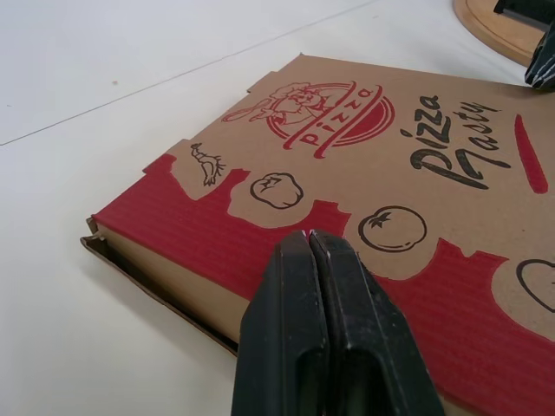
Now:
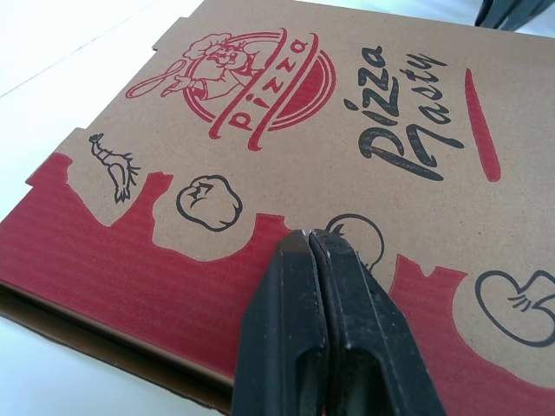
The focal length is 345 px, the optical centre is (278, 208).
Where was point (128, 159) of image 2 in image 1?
[217, 159]
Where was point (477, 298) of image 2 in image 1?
moved
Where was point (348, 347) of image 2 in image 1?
on the gripper
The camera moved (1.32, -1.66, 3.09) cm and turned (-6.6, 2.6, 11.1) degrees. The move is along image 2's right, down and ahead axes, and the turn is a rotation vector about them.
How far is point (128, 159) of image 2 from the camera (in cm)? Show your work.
In image 1: (217, 159)
Lens distortion: small
Without the rotation = (217, 159) rotated by (6.6, -2.6, -11.1) degrees = (187, 132)
Parallax in x = 187 - 128 = 59 px
Pixels from centre = 187 - 278 = -91 px
Depth = (focal length * move right - pixels from centre * move ahead) / parallax = (345 * 1.32 - (-91) * 3.09) / 59 = (455.4 - (-281.19)) / 59 = 736.59 / 59 = 12.5 cm
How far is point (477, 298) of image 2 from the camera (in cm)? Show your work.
In image 1: it moved, so can't triangulate
Depth by eye ≈ 9.2 cm
